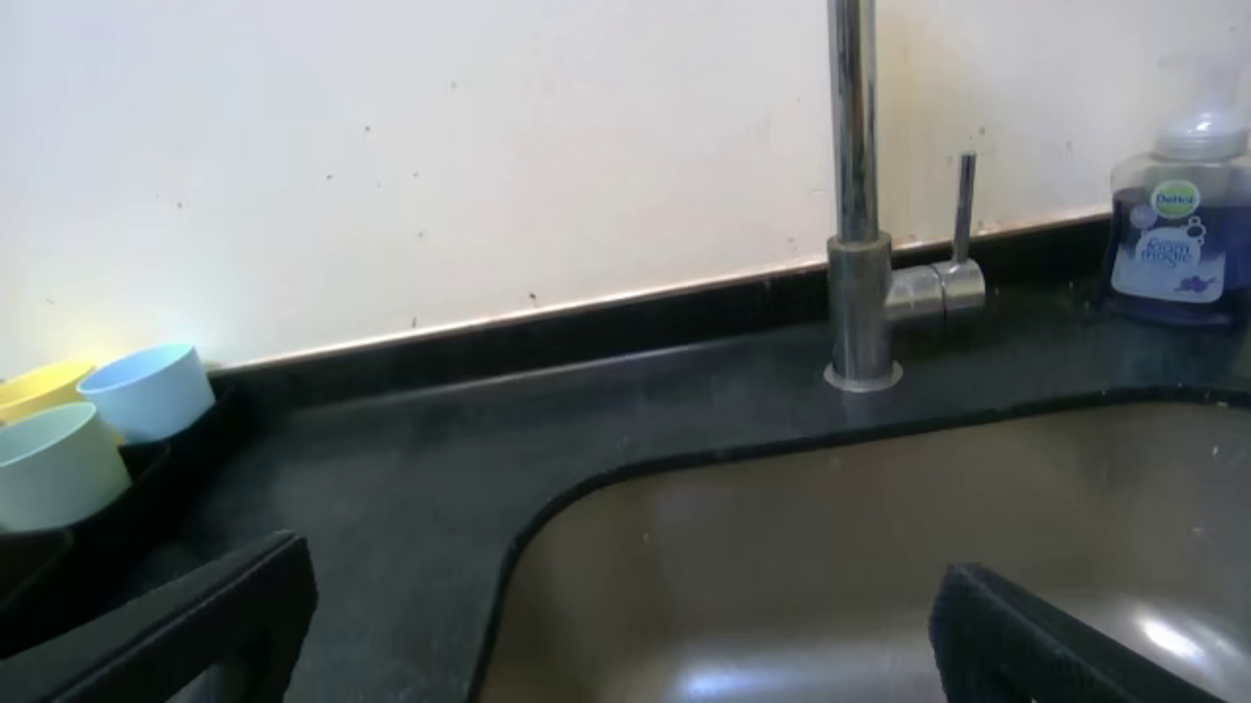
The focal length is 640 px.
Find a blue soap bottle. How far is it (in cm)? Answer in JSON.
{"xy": [1179, 247], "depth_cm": 38.8}
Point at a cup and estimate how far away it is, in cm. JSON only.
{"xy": [149, 391], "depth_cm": 46.2}
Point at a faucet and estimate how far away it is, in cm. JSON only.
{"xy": [880, 295], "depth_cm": 38.3}
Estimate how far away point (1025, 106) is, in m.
0.441
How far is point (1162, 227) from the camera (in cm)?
39.0
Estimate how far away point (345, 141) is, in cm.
46.7
